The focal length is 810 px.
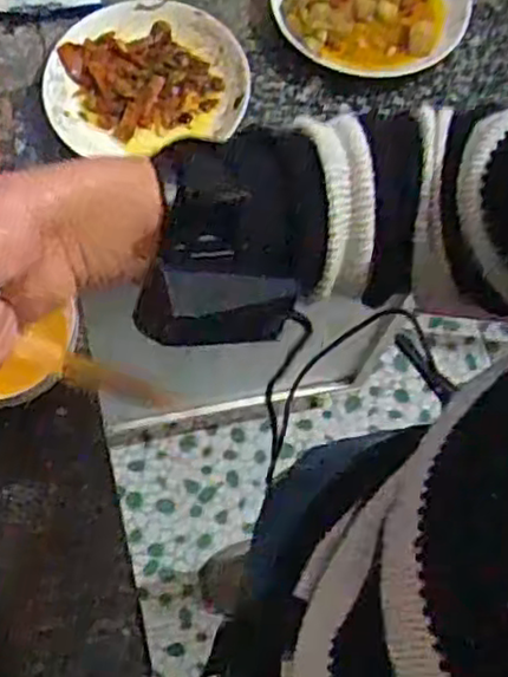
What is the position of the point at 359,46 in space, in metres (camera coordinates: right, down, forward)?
(0.099, -0.275, 0.758)

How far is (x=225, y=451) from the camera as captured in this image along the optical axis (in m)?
1.430

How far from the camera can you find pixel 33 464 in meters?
0.622

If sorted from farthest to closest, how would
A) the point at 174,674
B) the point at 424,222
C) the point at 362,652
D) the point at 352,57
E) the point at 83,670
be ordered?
the point at 174,674 > the point at 352,57 > the point at 83,670 > the point at 424,222 > the point at 362,652

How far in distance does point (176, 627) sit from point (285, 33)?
96.3 centimetres

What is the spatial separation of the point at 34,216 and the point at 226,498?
3.738ft

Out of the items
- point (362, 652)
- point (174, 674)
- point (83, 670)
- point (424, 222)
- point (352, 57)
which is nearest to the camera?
point (362, 652)

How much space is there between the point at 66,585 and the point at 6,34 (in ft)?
1.687

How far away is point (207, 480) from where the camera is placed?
1.417 m

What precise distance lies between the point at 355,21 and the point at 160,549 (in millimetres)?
926

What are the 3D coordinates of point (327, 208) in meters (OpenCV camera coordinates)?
(0.034, -0.060, 0.371)

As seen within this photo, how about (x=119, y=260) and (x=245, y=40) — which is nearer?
(x=119, y=260)

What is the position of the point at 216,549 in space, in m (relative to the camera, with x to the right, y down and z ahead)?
(-0.064, 0.354, 1.377)

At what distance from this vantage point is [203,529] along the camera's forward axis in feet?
4.557

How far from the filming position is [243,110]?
726 mm

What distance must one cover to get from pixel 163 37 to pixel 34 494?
438mm

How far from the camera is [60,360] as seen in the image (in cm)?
37.5

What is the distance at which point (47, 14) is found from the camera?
76.5 cm

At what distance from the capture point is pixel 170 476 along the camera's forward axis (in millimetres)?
1410

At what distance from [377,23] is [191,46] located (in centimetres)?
17.8

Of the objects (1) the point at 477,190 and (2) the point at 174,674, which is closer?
(1) the point at 477,190

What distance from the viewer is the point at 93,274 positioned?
1.149ft

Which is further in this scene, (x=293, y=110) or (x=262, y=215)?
(x=293, y=110)
